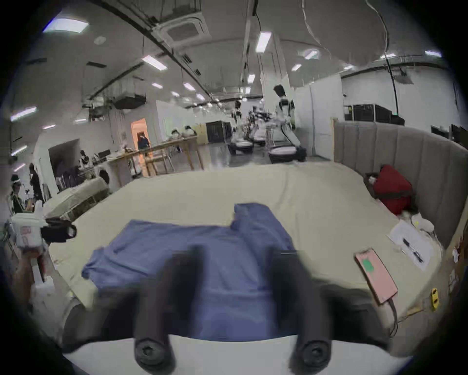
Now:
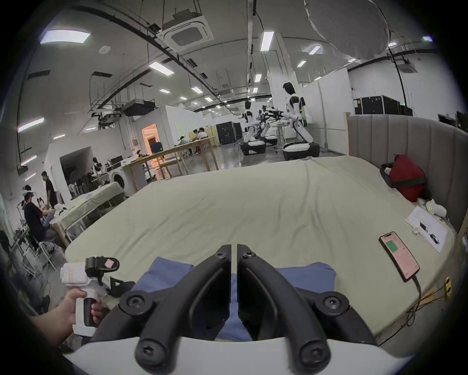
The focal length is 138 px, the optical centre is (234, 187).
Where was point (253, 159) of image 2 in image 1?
[240, 160]
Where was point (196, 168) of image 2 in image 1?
[182, 166]
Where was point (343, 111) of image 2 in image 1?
[331, 116]
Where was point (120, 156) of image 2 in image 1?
[108, 150]
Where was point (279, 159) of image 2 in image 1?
[265, 162]
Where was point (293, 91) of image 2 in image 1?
[283, 94]
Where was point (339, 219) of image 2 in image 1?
[312, 230]
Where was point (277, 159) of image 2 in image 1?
[263, 161]
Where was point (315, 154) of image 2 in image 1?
[301, 158]
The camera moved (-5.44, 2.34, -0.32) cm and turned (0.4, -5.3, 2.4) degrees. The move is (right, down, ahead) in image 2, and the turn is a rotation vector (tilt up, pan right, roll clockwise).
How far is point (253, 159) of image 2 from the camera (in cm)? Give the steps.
Match in image 1: (240, 160)
Lens distortion: small
Without the rotation = (240, 160) rotated by (-0.4, 5.3, -2.4) degrees = (252, 160)
Parallax in x = 252 - 253 = -1 px, too small to triangulate
Depth: about 335.1 cm
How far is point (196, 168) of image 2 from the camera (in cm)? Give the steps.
Match in image 1: (182, 166)
Lens distortion: small
Without the rotation = (182, 166) rotated by (-0.4, 5.3, -2.4) degrees = (195, 169)
Parallax in x = 195 - 196 = -1 px, too small to triangulate
Depth: about 383.3 cm
